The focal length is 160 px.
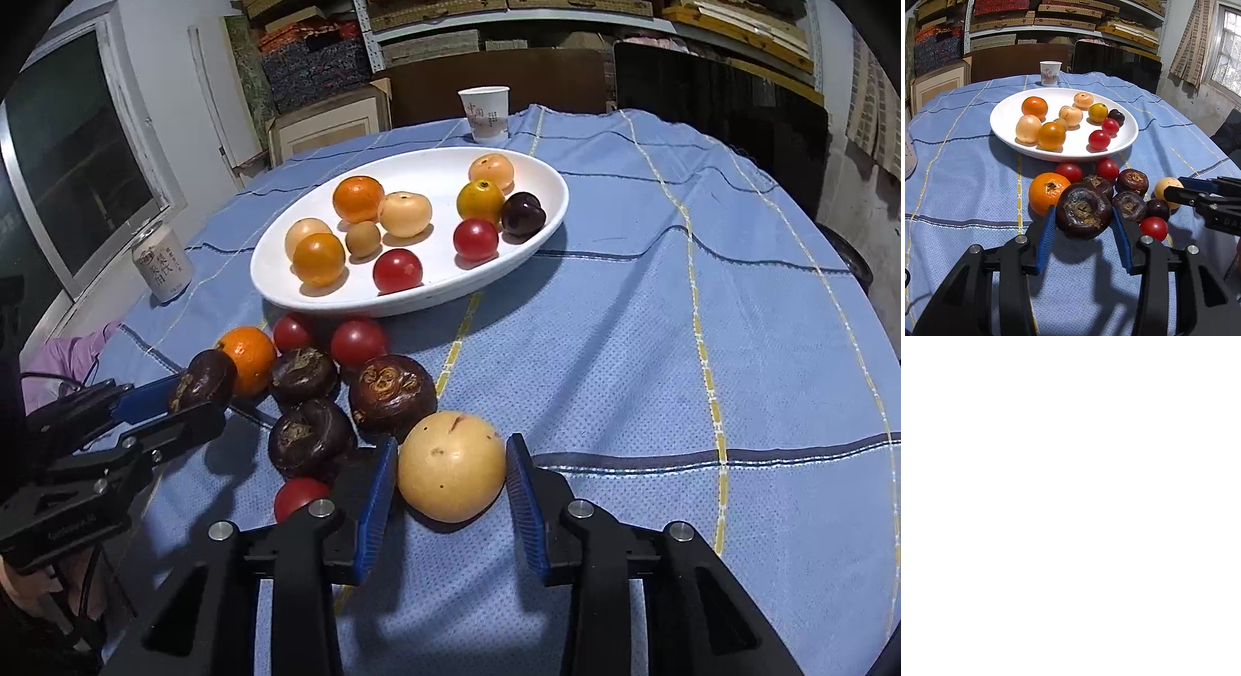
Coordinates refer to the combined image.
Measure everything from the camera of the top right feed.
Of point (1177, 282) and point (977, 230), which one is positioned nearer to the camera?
point (1177, 282)

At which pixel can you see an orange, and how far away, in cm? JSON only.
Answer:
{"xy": [1048, 193], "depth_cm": 13.7}

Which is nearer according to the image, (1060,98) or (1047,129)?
(1047,129)

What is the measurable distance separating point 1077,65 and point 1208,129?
52.21 inches

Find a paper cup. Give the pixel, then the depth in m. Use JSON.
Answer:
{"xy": [1050, 73], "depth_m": 0.440}

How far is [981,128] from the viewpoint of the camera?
0.860 feet

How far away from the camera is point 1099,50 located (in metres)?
1.059

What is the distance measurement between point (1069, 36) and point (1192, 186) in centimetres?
151.8

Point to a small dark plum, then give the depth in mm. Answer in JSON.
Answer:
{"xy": [1158, 208], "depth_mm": 149}

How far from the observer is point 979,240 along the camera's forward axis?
0.409 feet

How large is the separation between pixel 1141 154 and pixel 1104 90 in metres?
0.345

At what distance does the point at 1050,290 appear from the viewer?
10.3 cm

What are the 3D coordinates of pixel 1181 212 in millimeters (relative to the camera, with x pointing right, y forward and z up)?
(141, 168, -58)

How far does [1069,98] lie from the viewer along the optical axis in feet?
1.150

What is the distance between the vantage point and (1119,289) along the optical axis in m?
0.106

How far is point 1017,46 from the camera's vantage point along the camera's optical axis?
93.8 centimetres

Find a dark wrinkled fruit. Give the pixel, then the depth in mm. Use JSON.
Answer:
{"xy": [1084, 211], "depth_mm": 109}

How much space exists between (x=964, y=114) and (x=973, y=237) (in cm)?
30.4

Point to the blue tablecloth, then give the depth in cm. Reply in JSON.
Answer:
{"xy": [957, 202], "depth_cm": 15.0}

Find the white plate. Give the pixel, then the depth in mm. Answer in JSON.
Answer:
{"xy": [1003, 121], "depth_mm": 241}

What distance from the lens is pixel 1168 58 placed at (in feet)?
3.978

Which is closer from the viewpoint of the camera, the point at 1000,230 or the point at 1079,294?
the point at 1079,294

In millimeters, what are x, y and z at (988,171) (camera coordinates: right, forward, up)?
(-112, 191, -4)
